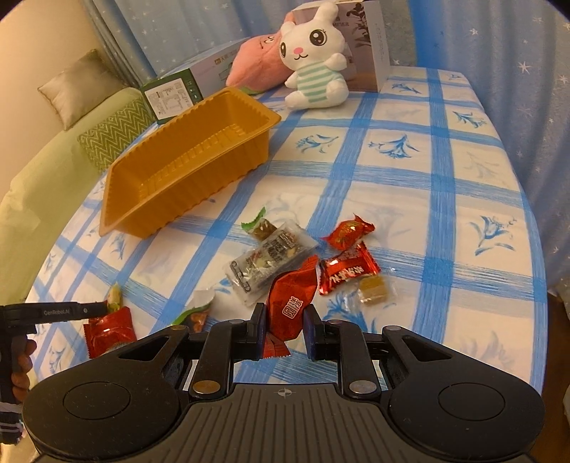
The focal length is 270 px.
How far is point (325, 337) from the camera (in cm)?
9.6
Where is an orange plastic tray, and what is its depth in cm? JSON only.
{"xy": [208, 147], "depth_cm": 43.1}
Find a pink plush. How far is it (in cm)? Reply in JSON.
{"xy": [258, 68], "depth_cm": 46.2}
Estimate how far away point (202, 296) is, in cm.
22.8
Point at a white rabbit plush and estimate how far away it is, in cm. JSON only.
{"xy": [311, 47], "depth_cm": 32.6}
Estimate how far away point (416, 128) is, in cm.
32.0
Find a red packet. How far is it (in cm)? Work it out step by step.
Location: (349, 232)
Edges: (341, 221), (355, 242)
Apparent span = sqrt((355 - 341)^2 + (242 - 221)^2) = 25 px
Real span ≈ 2.3 cm
Depth = focal length * real span / apparent span = 270 * 2.3 / 25 = 24.8 cm
